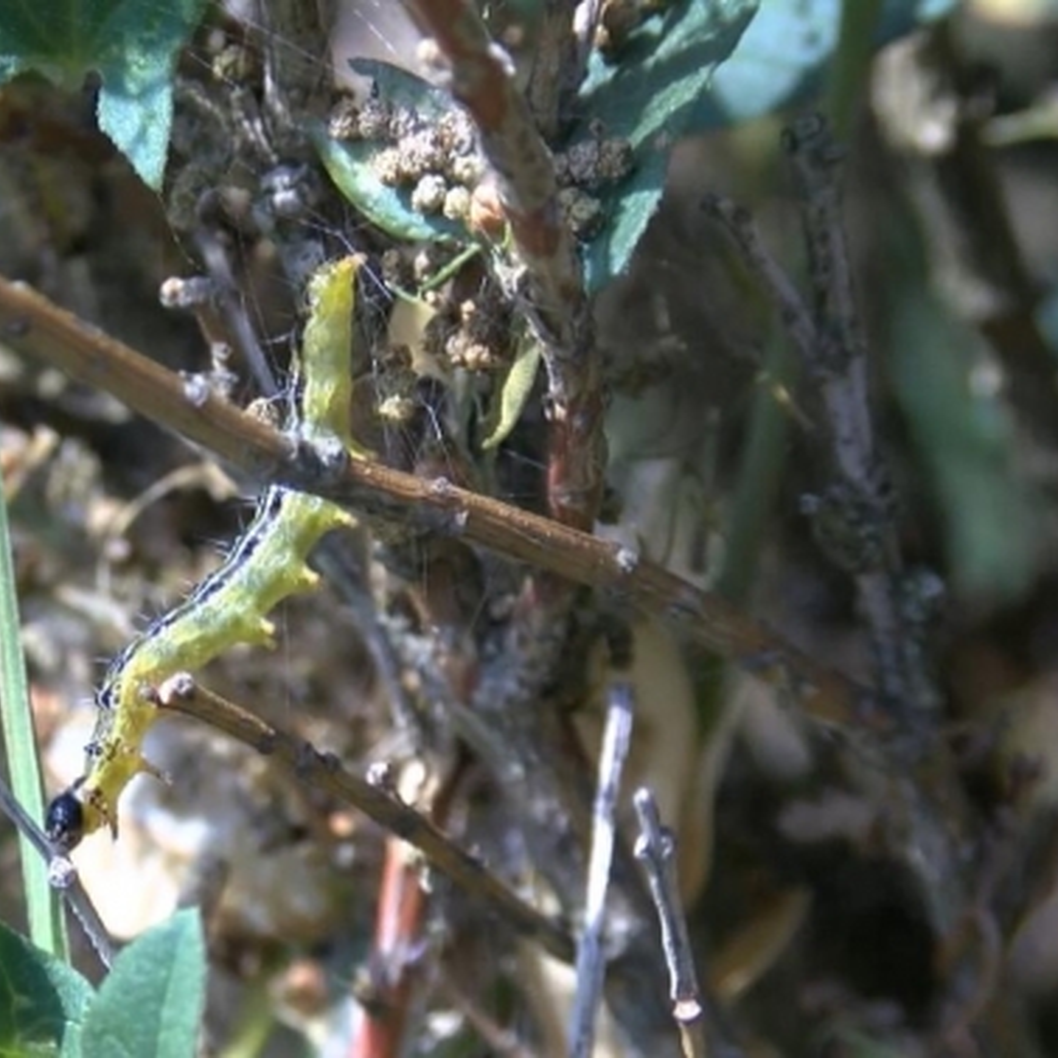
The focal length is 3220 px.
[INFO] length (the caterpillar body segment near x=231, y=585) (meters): 0.03
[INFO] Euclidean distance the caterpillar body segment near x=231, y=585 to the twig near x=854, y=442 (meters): 0.03
